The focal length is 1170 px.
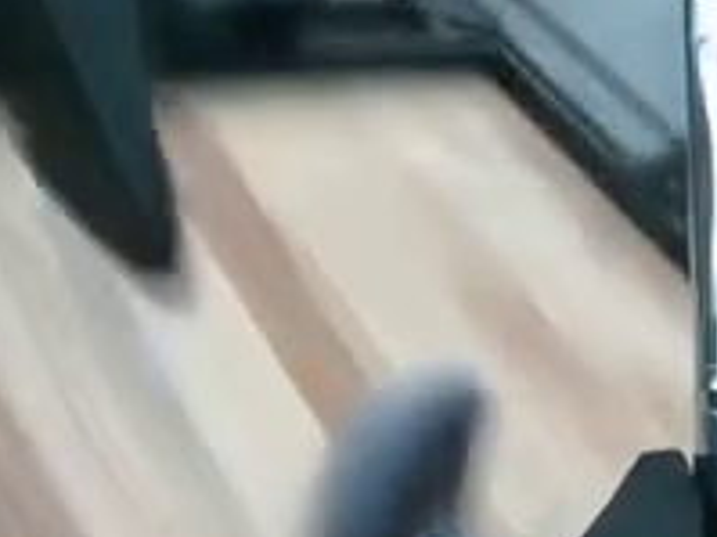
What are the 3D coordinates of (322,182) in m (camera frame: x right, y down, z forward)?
(-0.015, -0.042, 0.594)

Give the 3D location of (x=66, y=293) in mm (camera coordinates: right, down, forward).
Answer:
(-111, 10, 497)

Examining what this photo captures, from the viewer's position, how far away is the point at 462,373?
0.498 meters

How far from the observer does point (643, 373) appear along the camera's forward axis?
0.519 meters

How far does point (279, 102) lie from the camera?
645 millimetres

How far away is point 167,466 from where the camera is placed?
0.434 metres

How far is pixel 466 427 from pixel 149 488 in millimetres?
170

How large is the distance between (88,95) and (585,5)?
295.3 cm

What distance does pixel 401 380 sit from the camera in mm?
491

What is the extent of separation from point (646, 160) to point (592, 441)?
0.663 ft

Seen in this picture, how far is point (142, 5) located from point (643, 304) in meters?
0.396

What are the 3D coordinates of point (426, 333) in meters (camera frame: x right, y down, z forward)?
(0.031, 0.028, 0.517)

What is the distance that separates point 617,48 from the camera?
286.4cm

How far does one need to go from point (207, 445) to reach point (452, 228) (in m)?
0.190

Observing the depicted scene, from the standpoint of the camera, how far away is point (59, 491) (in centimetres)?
41.8

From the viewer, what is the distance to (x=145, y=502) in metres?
0.419

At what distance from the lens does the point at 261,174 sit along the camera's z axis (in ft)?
1.934

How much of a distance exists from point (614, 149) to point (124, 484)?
13.42 inches
